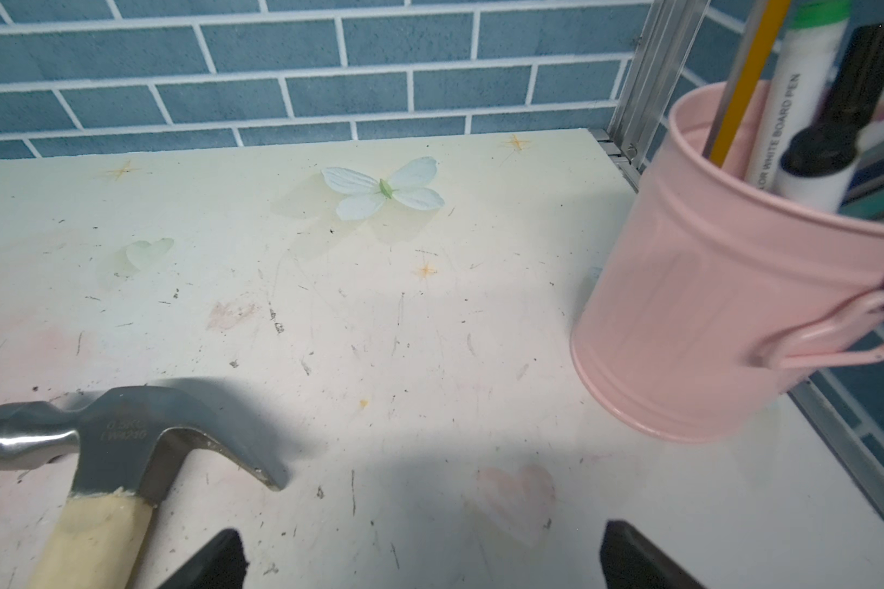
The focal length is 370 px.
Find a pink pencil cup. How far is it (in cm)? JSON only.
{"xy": [742, 284], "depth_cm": 11.8}
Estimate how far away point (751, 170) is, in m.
0.145
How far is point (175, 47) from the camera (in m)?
0.343
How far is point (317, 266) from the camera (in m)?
0.263
